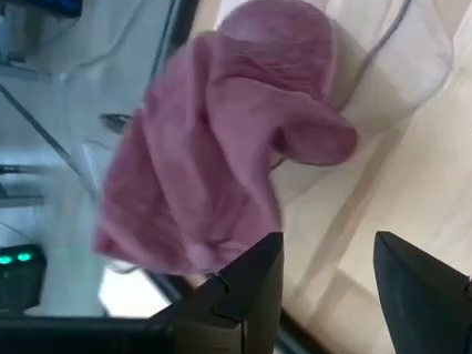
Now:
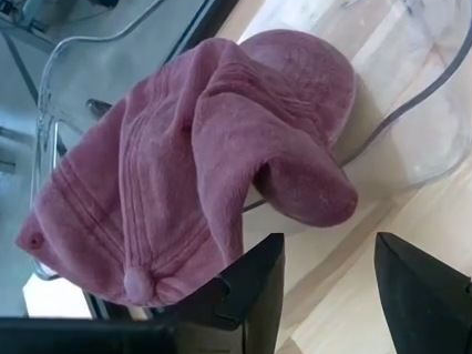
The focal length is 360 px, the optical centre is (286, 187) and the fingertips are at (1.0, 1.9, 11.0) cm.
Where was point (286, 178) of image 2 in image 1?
[297, 135]
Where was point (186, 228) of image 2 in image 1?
[227, 198]
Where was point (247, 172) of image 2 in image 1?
[266, 139]
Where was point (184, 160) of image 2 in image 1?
[210, 144]
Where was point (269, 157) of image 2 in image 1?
[279, 121]
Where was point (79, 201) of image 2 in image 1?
[132, 203]
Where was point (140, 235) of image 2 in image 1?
[191, 216]
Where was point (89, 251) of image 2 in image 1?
[153, 241]
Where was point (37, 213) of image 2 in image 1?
[102, 223]
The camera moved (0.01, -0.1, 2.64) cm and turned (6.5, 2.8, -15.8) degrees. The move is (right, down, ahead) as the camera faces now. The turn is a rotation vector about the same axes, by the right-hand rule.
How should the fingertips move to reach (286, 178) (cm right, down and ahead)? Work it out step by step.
Match in image 1: (297, 135)
Lens distortion: small
Without the rotation = (297, 135) rotated by (-6.5, -2.8, 15.8) degrees = (288, 178)
Shift in x = 288 - 286 = 2 px, too small to triangulate
Depth ~ 12.3 cm
Right of the camera = (x - centre x) * depth / focal length = (286 - 286) * 12.3 / 360 = 0.0 cm
Down from the camera = (y - centre y) * depth / focal length = (178 - 187) * 12.3 / 360 = -0.3 cm
From the fingertips = (right, down, depth) - fingertips = (0.0, -0.3, 12.3) - (1.0, 1.9, 11.0) = (-1.0, -2.2, 1.3) cm
Between the fingers? no
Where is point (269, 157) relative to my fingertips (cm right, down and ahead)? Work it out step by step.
Match in image 1: (279, 121)
Lens distortion: small
Without the rotation = (279, 121) rotated by (-6.5, -2.8, 15.8) degrees = (274, 160)
Shift in x = 274 - 269 = 5 px, too small to triangulate
Depth ~ 12.0 cm
Right of the camera = (x - centre x) * depth / focal length = (269 - 286) * 12.0 / 360 = -0.6 cm
Down from the camera = (y - centre y) * depth / focal length = (157 - 187) * 12.0 / 360 = -1.0 cm
From the fingertips = (right, down, depth) - fingertips = (-0.6, -1.0, 12.0) - (1.0, 1.9, 11.0) = (-1.6, -2.9, 1.0) cm
Between the fingers? no
